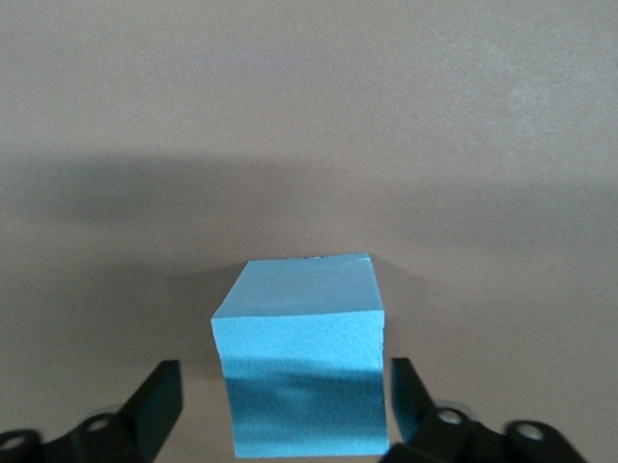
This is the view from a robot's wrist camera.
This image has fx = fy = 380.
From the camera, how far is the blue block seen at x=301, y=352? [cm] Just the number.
12.4

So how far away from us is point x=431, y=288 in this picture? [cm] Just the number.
18.2

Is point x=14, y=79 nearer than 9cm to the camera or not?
Nope

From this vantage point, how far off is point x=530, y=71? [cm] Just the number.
15.5

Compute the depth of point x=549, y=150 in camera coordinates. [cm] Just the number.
16.3

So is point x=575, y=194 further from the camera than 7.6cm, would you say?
Yep

